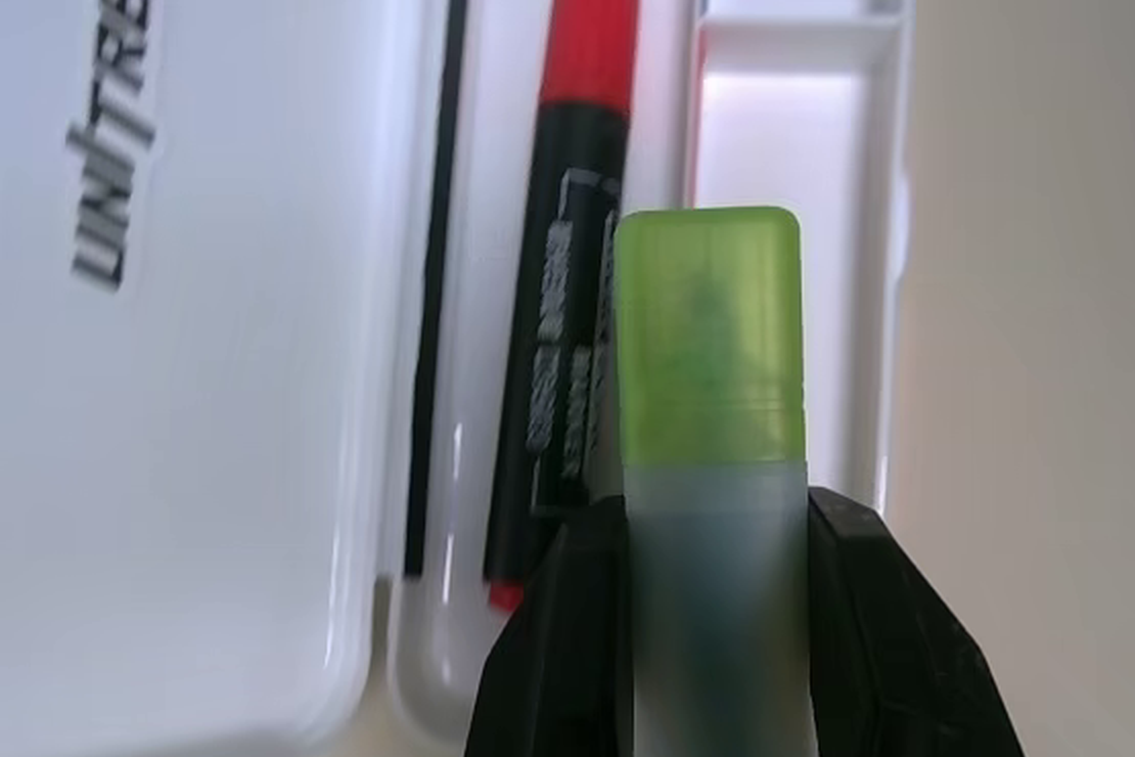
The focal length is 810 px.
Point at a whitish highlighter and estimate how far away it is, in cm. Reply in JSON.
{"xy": [710, 365], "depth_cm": 10.2}
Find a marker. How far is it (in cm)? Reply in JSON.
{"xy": [561, 334], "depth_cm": 14.1}
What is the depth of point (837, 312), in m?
0.147
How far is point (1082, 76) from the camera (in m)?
0.147
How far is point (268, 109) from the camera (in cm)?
13.0
